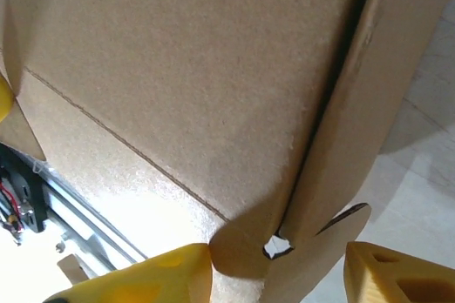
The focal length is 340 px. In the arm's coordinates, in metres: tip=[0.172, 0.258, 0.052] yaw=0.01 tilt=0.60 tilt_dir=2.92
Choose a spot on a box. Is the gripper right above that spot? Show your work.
Box: pixel (216, 70)
Spot straight below the gripper: (276, 261)
Gap right in the image ≈ -0.005 m
Gap up in the image ≈ 0.053 m
Image right, in the arm's axes = (cos(yaw), sin(yaw)) = (cos(0.01), sin(0.01)) = (1.000, 0.010)
Image up, in the arm's axes = (-sin(yaw), cos(yaw)) = (-0.010, 1.000)
Move = gap right × image right + gap up × image up = -0.005 × (1.000, 0.010) + 0.053 × (-0.010, 1.000) = (-0.006, 0.053) m
New position = tip + move = (0.172, 0.258) + (-0.006, 0.053) = (0.166, 0.311) m
Distance to move = √((-0.006)² + 0.053²) = 0.053 m
Lined up (within 0.02 m)? 0.053 ≥ 0.02, so no
